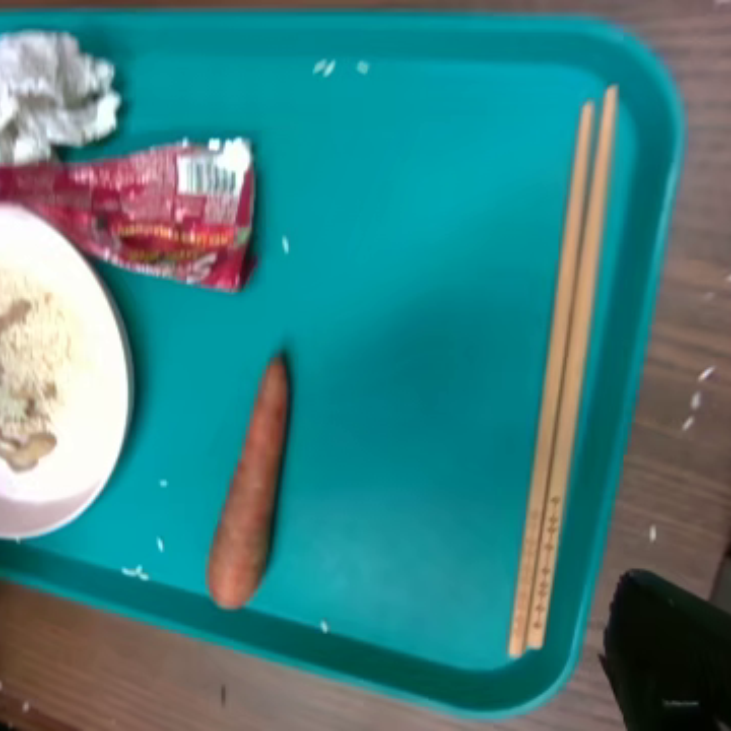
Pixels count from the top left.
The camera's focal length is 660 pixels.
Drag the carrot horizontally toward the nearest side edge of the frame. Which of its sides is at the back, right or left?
right
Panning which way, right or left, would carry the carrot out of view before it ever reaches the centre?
right
